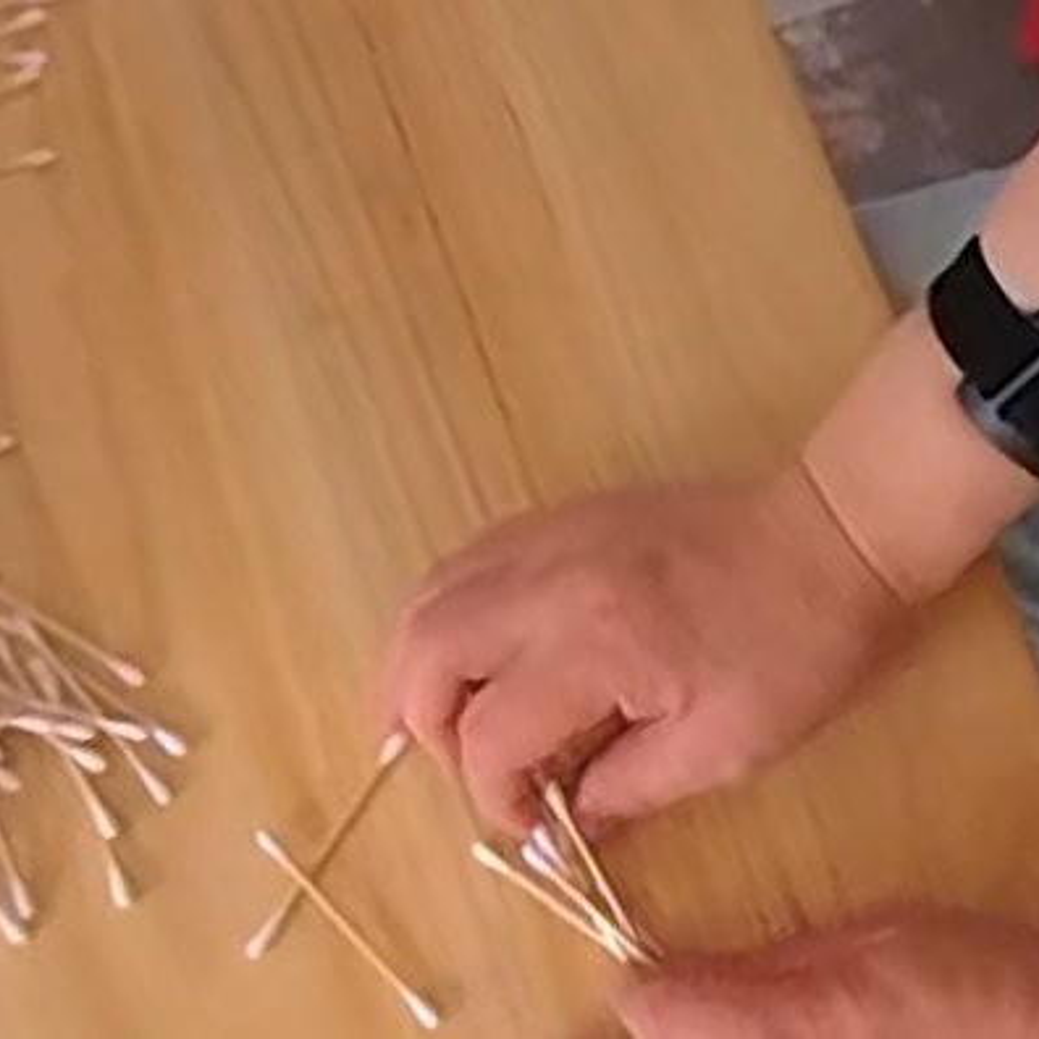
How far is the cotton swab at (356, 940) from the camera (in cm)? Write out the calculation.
Opposite edges: (255, 835), (439, 1027)
Real size: about 7.4 cm
Size in the image = sqrt((439 - 255)^2 + (1027 - 835)^2) = 266 px
Focal length: about 1820 px
Distance from the camera = focal length * real size / size in the image = 1820 * 7.4 / 266 = 50.6 cm
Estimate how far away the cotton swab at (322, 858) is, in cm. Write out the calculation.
Opposite edges: (400, 727), (243, 952)
Real size: about 7.7 cm
Size in the image = sqrt((400 - 243)^2 + (952 - 727)^2) = 274 px
Distance from the camera = focal length * real size / size in the image = 1820 * 7.7 / 274 = 51.1 cm
